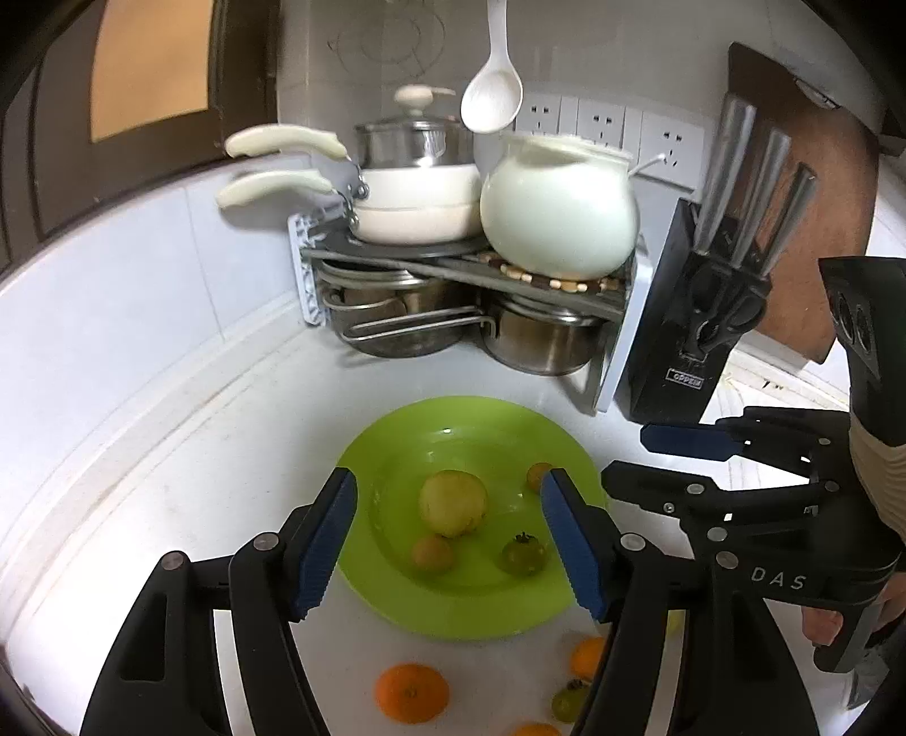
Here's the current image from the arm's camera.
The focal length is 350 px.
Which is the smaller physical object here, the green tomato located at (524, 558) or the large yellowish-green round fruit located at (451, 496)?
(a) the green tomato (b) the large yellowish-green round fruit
a
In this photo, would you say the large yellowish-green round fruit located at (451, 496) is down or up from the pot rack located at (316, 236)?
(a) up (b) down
b
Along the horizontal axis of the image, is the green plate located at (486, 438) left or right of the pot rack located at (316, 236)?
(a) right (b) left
a
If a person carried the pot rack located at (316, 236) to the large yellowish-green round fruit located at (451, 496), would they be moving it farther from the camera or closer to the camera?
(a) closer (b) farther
a
